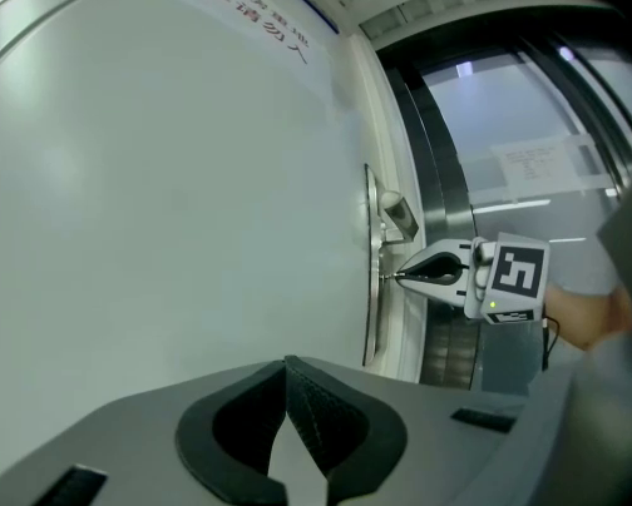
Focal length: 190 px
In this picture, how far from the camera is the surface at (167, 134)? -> About 8.4 centimeters.
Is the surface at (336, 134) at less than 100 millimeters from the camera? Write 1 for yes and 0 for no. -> 0
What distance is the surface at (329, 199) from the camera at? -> About 21.9 centimeters.
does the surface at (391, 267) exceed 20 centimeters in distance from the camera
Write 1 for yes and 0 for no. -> 1
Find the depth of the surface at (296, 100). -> About 19.5 centimeters.
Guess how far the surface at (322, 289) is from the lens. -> About 19.0 centimeters.
